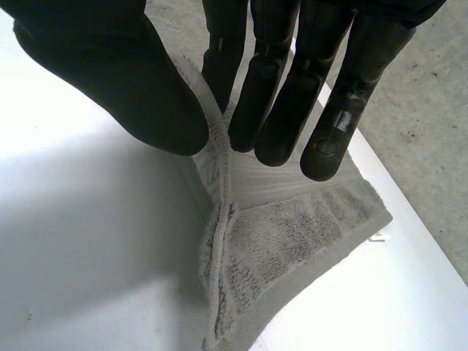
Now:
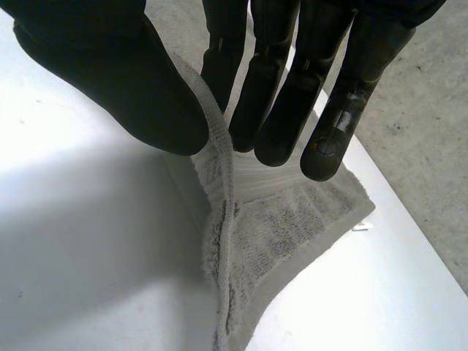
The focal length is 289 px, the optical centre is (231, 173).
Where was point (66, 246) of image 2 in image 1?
[78, 259]
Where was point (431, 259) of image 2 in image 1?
[447, 272]
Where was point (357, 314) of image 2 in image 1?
[377, 332]
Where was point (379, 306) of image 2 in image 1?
[399, 323]
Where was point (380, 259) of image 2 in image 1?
[398, 273]
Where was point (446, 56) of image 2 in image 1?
[464, 63]
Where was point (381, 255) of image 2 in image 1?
[398, 268]
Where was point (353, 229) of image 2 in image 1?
[370, 239]
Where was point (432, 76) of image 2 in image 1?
[449, 83]
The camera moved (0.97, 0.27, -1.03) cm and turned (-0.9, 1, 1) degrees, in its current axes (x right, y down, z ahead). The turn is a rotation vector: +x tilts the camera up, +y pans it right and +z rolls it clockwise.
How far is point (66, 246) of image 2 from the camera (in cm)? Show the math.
In image 1: (78, 259)
Lens distortion: small
Without the rotation = (78, 259) rotated by (0.9, -1, -1) degrees = (74, 258)
Shift in y = 258 - 246 = 12 px
Pixels from centre = 258 - 173 = 85 px
Depth = (focal length * move down - pixels from centre * move ahead) / shift = (289 * 0.27 - 85 * (-1.03)) / 12 = (78.03 - (-87.55)) / 12 = 165.58 / 12 = 13.8 cm
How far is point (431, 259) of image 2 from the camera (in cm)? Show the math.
In image 1: (447, 272)
Lens distortion: small
Without the rotation = (447, 272) rotated by (0.9, -1, -1) degrees = (440, 262)
Shift in x = 440 - 431 = 9 px, too small to triangulate
Depth ≈ 52.2 cm
